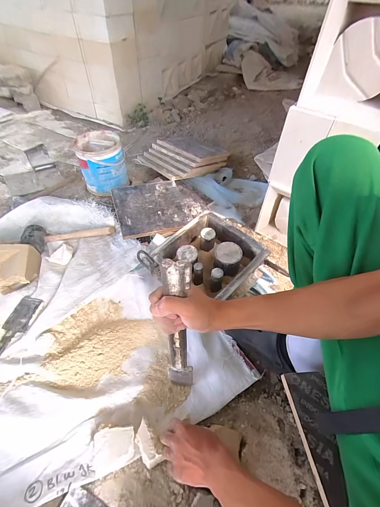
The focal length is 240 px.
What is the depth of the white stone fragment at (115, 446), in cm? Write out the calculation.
Edge pixels: (113, 427), (113, 471)
Actual size across the view ≈ 8.5 cm
Size in the image = 471 - 427 = 44 px
Depth = focal length × actual size / size in the image = 240 × 8.5 / 44 = 46.4 cm
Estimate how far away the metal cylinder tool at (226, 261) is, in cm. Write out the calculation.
Edge pixels: (228, 241), (228, 276)
Actual size across the view ≈ 9.7 cm
Size in the image = 276 - 241 = 35 px
Depth = focal length × actual size / size in the image = 240 × 9.7 / 35 = 66.5 cm
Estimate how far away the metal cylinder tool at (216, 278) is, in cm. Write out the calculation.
Edge pixels: (217, 267), (215, 292)
Actual size across the view ≈ 6.8 cm
Size in the image = √((217 - 215)² + (292 - 267)²) = 25 px
Depth = focal length × actual size / size in the image = 240 × 6.8 / 25 = 65.3 cm
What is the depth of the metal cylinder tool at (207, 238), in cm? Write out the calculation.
Edge pixels: (208, 227), (207, 251)
Actual size across the view ≈ 7.4 cm
Size in the image = √((208 - 207)² + (251 - 227)²) = 24 px
Depth = focal length × actual size / size in the image = 240 × 7.4 / 24 = 74.0 cm
